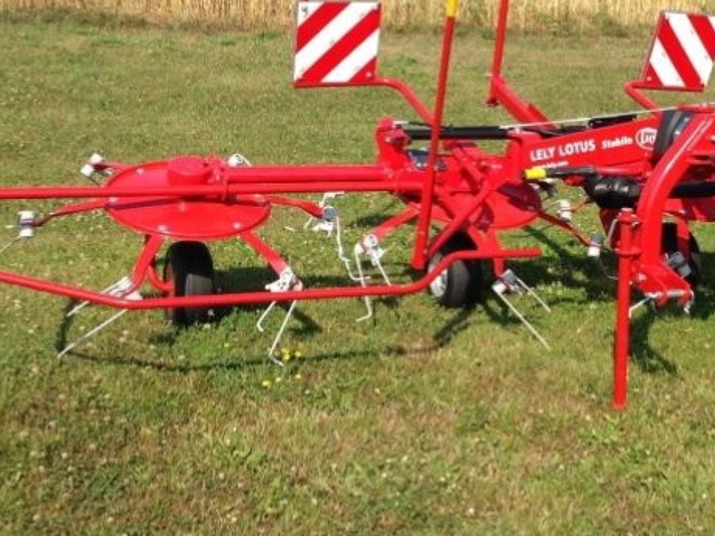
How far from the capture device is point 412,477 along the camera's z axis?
429 centimetres

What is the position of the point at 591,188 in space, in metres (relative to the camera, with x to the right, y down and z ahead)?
(1.17, -0.39, 5.05)

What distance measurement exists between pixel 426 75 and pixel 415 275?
33.2ft

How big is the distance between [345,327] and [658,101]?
11.3 m

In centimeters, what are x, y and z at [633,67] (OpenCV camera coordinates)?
(497, -361, 1805)

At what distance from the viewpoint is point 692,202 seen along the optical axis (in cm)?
591

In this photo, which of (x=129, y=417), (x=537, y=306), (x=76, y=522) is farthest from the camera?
(x=537, y=306)

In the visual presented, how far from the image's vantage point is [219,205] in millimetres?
5039

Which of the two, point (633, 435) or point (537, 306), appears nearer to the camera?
point (633, 435)

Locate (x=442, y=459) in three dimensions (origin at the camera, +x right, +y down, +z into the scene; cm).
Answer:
(36, 81, 443)

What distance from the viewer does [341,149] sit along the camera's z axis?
1030 centimetres

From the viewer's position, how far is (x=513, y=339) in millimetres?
5590

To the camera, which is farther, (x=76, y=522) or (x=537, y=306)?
(x=537, y=306)

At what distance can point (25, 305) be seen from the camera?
5812mm

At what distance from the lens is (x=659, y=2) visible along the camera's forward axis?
77.3 feet

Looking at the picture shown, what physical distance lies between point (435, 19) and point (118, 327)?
58.2 ft

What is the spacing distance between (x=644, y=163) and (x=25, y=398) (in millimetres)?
3286

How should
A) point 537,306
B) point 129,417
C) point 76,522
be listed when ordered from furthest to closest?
point 537,306, point 129,417, point 76,522

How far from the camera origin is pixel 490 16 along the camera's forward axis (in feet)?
73.0

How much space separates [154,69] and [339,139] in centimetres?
513

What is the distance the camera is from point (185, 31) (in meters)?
19.9

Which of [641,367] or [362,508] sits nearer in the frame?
[362,508]

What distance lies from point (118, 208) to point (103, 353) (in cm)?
75
